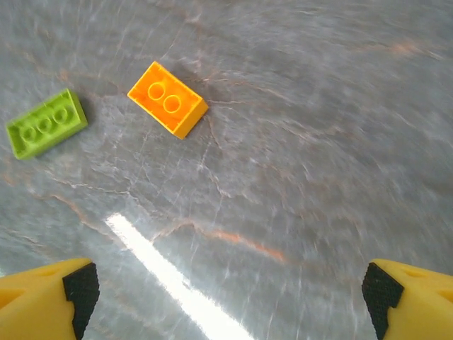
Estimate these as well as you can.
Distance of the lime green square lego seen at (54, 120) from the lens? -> 22.6 cm.
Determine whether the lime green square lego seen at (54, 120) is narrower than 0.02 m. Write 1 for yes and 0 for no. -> 0
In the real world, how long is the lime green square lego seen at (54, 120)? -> 6.6 cm.
